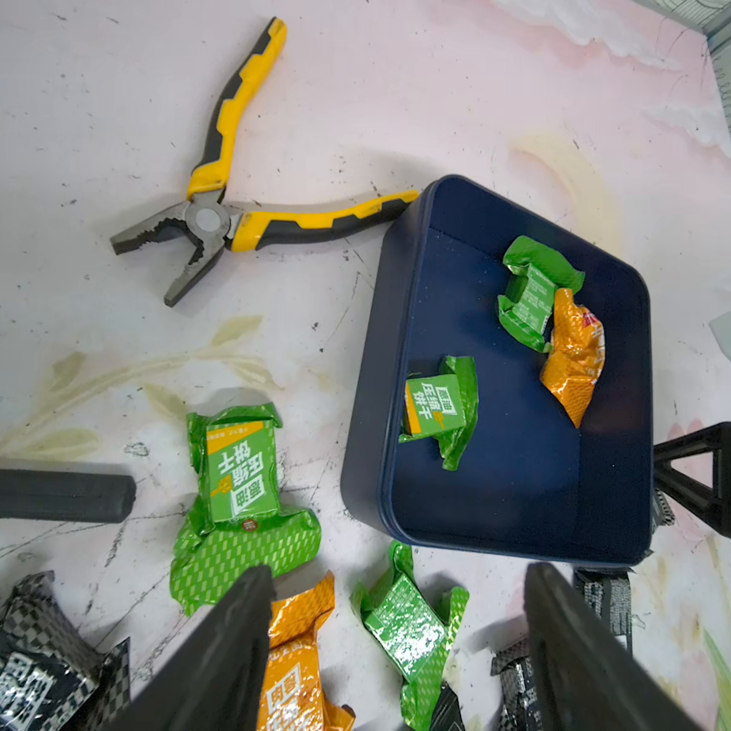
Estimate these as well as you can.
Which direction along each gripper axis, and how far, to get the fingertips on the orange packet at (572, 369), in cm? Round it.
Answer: 12 cm right / 5 cm down / 19 cm forward
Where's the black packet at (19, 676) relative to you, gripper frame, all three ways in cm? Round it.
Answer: 14 cm left / 8 cm down / 2 cm forward
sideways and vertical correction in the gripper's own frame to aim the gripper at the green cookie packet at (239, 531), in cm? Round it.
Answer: 7 cm left / 6 cm down
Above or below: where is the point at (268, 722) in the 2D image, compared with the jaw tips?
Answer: below
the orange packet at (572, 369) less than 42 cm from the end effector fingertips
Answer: yep
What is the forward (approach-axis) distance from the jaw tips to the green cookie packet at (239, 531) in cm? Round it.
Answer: 7 cm
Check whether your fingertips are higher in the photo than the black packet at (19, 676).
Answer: yep
